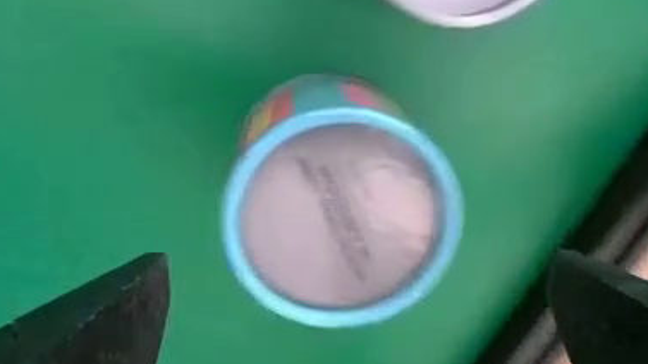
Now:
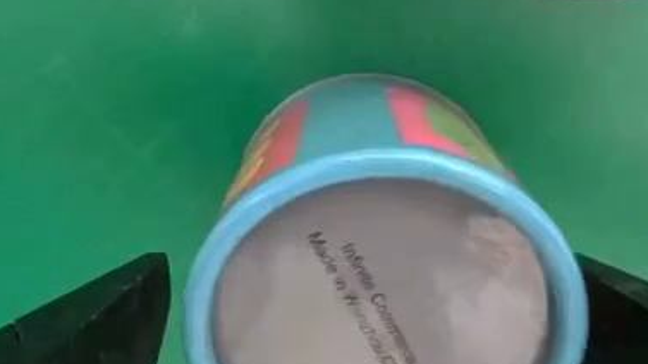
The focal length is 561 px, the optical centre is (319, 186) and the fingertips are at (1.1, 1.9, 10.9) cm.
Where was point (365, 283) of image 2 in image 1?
[330, 190]
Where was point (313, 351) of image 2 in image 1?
[299, 235]
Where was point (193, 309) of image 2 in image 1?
[226, 204]
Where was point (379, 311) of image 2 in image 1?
[338, 208]
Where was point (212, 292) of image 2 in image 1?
[237, 193]
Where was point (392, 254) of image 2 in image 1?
[346, 171]
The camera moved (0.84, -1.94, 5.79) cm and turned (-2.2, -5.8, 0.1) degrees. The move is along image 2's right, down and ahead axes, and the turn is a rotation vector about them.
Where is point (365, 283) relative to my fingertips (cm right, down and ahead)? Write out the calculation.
Match in image 1: (330, 190)
Lens distortion: small
Corrected for the turn = (330, 190) rotated by (2.2, 5.8, -0.1) degrees = (387, 168)
Disparity in y = 168 − 283 = -115 px
Pixels from centre = 168 − 186 = -18 px
Depth = (focal length × move down − pixels from centre × move ahead) ÷ disparity = (561 × (-1.94) − (-18) × 5.79) ÷ (-115) = (-1088.34 − (-104.22)) ÷ (-115) = -984.12 ÷ (-115) = 8.6 cm
Right of the camera = (x − centre x) × depth ÷ focal length = (365 − 319) × 8.6 ÷ 561 = 0.7 cm
Down from the camera = (y − centre y) × depth ÷ focal length = (283 − 186) × 8.6 ÷ 561 = 1.5 cm
From the fingertips = (right, down, depth) − fingertips = (0.7, 1.5, 8.6) − (1.1, 1.9, 10.9) = (-0.4, -0.4, -2.3) cm
Between the fingers? maybe
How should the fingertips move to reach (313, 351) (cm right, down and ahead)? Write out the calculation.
Match in image 1: (299, 235)
Lens distortion: small
Corrected for the turn = (299, 235) rotated by (2.2, 5.8, -0.1) degrees = (356, 213)
Disparity in y = 213 − 351 = -138 px
Pixels from centre = 213 − 186 = 27 px
Depth = (focal length × move down − pixels from centre × move ahead) ÷ disparity = (561 × (-1.94) − 27 × 5.79) ÷ (-138) = (-1088.34 − 156.33) ÷ (-138) = -1244.67 ÷ (-138) = 9.0 cm
Right of the camera = (x − centre x) × depth ÷ focal length = (313 − 319) × 9.0 ÷ 561 = -0.1 cm
Down from the camera = (y − centre y) × depth ÷ focal length = (351 − 186) × 9.0 ÷ 561 = 2.6 cm
From the fingertips = (right, down, depth) − fingertips = (-0.1, 2.6, 9.0) − (1.1, 1.9, 10.9) = (-1.2, 0.7, -1.9) cm
Between the fingers? yes
